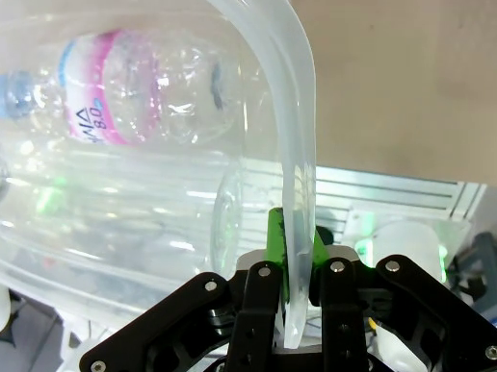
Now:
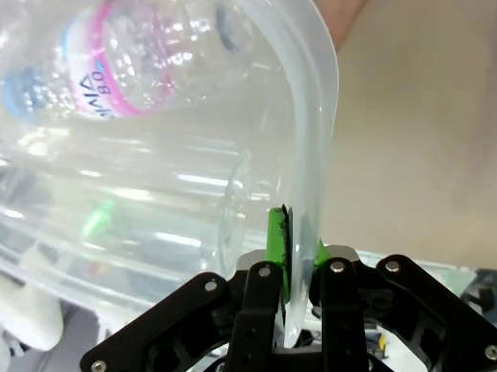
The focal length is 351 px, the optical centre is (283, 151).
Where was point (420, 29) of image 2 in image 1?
out of view
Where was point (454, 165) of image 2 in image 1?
[429, 31]
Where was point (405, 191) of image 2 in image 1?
[378, 70]
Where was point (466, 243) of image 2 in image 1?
[459, 145]
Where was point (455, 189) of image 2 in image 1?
[435, 64]
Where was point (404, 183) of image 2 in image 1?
[375, 58]
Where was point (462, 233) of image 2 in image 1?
[453, 129]
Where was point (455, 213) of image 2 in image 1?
[440, 99]
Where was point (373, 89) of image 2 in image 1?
out of view
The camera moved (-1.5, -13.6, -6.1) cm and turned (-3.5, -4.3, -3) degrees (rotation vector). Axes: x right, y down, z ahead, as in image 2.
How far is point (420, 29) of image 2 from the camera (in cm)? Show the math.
In image 1: out of view, so can't triangulate
Depth ≈ 26.3 cm
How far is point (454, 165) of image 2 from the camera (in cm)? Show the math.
In image 1: (429, 31)
Lens distortion: too large to triangulate
Depth ≈ 33.5 cm
